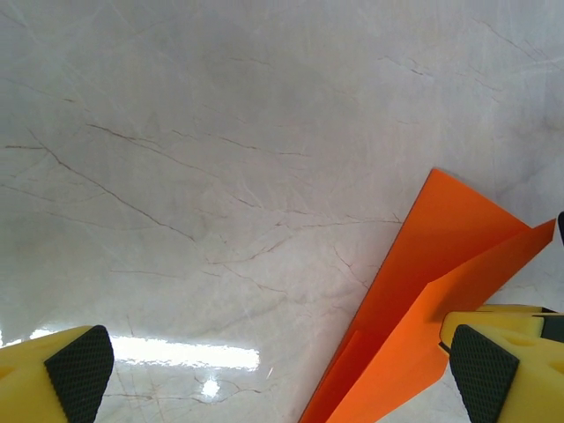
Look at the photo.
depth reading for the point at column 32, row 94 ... 107 millimetres.
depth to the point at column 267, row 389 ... 168 millimetres.
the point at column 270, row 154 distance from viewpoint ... 149 millimetres.
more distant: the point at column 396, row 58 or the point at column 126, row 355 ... The point at column 396, row 58.
